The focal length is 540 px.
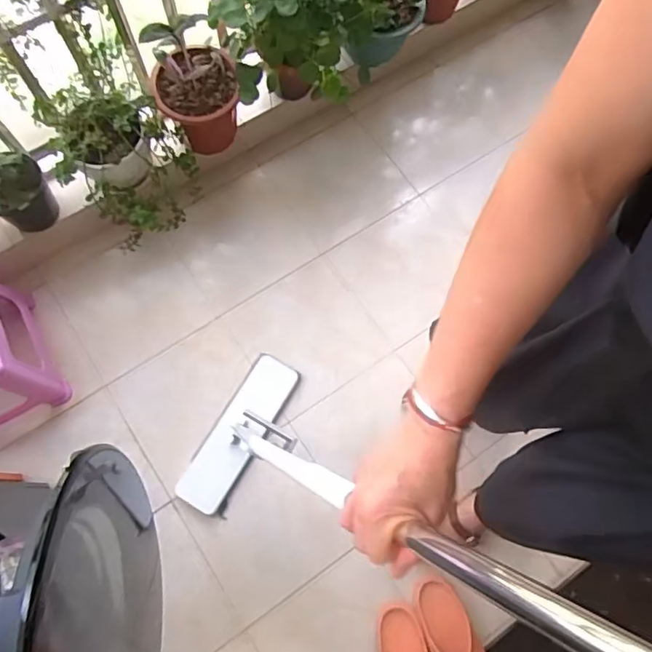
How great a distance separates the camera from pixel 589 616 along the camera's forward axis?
244 mm

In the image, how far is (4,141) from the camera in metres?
1.094

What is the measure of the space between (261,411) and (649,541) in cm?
80.0

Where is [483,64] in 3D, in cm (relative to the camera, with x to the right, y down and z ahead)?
(44.7, -74.2, 153.5)

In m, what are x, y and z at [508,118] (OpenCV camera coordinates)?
(0.510, -0.581, 1.514)

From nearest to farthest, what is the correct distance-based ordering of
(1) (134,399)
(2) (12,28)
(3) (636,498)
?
(3) (636,498) < (2) (12,28) < (1) (134,399)

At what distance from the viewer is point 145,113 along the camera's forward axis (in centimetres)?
115.8

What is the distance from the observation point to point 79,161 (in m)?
1.094

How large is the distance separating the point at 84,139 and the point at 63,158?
0.191 feet

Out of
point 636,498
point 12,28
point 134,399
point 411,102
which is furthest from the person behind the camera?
point 411,102

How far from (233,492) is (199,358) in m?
0.308

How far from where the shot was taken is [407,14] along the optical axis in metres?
1.233

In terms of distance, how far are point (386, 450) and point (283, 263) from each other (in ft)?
1.693

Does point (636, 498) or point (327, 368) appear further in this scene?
point (327, 368)

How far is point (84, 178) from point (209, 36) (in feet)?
1.323

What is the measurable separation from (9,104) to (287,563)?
1.070m

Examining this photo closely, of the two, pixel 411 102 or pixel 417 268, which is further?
pixel 411 102

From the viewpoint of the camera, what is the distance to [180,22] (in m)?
0.970

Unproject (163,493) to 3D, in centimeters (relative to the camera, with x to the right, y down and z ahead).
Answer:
(-34.1, 35.0, 113.5)

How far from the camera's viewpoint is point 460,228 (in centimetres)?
133.6

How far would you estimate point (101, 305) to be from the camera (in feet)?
4.111

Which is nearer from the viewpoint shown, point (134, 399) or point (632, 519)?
point (632, 519)

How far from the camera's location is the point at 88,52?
1026 millimetres
